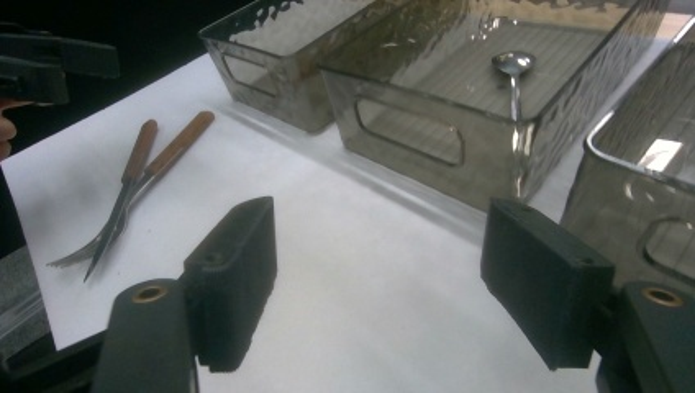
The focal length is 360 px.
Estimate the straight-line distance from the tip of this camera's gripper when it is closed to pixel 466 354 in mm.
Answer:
108

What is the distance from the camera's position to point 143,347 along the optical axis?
0.053 meters

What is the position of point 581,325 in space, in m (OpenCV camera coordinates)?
(0.045, 0.025, 0.068)

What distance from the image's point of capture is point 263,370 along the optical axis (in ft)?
0.626

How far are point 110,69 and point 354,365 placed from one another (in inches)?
11.78

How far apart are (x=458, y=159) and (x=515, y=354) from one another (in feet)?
0.375

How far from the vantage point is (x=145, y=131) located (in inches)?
14.93

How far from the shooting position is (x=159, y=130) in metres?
0.392

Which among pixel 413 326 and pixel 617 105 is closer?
pixel 617 105

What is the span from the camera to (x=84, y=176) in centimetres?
36.1

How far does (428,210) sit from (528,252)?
0.531ft

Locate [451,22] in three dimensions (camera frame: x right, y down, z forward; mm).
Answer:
(103, -172, 349)

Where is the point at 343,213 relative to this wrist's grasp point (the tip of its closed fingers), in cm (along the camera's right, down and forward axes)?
(-1.1, 0.6, 14.2)

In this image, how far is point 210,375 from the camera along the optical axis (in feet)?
0.641

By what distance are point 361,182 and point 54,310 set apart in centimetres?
23.7

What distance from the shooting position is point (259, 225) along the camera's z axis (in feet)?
0.284

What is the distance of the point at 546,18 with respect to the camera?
36.7 cm

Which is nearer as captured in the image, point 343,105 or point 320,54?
point 343,105

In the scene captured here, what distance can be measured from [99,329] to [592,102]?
0.359m

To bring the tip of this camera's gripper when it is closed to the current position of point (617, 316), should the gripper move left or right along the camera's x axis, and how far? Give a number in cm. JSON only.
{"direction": "right", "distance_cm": 3.9}

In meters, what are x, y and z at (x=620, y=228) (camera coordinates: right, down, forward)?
(0.118, 0.014, 0.152)

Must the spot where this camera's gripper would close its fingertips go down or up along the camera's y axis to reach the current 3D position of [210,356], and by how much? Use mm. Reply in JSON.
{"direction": "down", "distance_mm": 25}

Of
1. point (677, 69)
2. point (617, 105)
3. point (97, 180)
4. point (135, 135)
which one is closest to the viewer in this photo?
point (617, 105)

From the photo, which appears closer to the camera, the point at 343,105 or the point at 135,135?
the point at 343,105

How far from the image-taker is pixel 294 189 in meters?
0.282

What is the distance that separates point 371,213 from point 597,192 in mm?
133

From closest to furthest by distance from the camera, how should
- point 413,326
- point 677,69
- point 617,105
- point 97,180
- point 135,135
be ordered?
1. point 617,105
2. point 413,326
3. point 677,69
4. point 97,180
5. point 135,135
